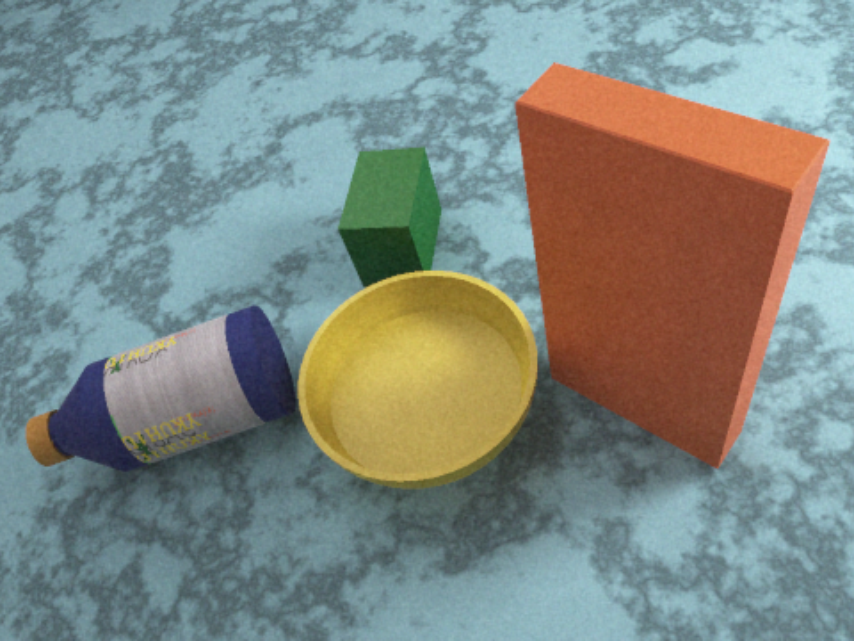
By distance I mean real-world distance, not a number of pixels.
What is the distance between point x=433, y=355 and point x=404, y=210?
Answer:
8.7 centimetres
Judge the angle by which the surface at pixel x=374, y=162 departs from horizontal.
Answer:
0 degrees
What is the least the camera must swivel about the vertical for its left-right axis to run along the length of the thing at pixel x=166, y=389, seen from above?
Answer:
16 degrees
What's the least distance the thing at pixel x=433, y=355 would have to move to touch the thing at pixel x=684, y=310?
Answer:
0.6 centimetres
